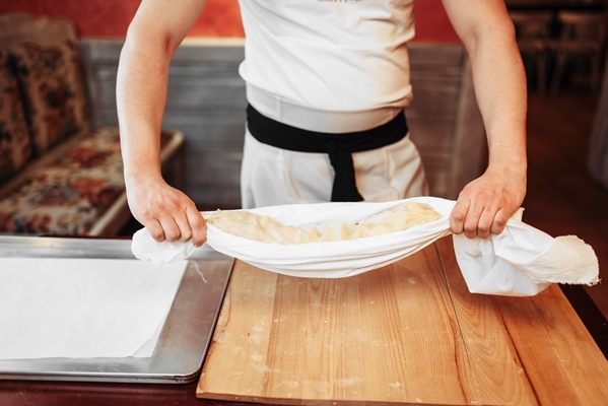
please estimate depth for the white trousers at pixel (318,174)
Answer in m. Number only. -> 1.70
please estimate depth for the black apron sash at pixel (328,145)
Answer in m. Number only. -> 1.67
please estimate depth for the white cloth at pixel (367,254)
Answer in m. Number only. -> 1.34
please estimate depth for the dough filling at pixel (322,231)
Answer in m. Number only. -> 1.42
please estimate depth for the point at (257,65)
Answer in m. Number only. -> 1.66
